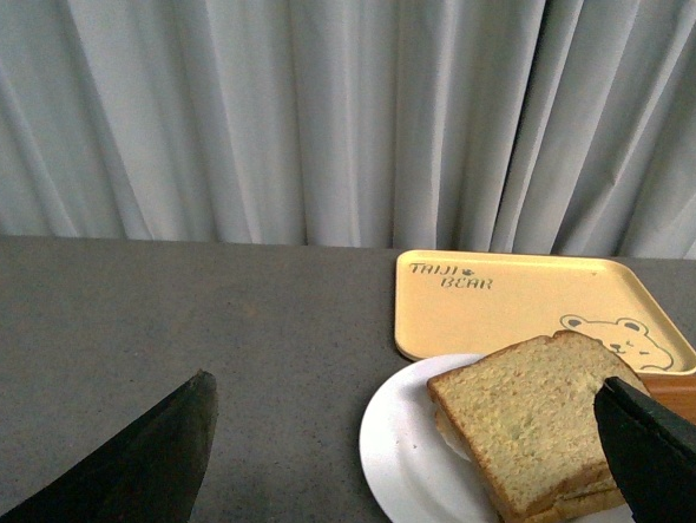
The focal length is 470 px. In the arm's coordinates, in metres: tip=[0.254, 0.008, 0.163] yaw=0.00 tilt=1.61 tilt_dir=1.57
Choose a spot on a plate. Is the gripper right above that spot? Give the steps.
Plate: pixel (414, 474)
Where the gripper would land: below the picture
Offset right in the picture ≈ 0.039 m
Offset up in the picture ≈ 0.171 m
Picture right, in the arm's axes = (cos(yaw), sin(yaw)) = (cos(0.00), sin(0.00)) = (1.000, 0.000)
Picture up, in the arm's axes = (-sin(yaw), cos(yaw)) = (0.000, 1.000)
Move = offset right * picture right + offset up * picture up = 0.039 * (1.000, 0.000) + 0.171 * (0.000, 1.000) = (0.039, 0.171) m
New position = tip + move = (0.254, 0.008) + (0.039, 0.171) = (0.293, 0.179) m
Length of the move = sqrt(0.039^2 + 0.171^2) = 0.175 m
Lined up (within 0.02 m)? 0.175 >= 0.02, so no
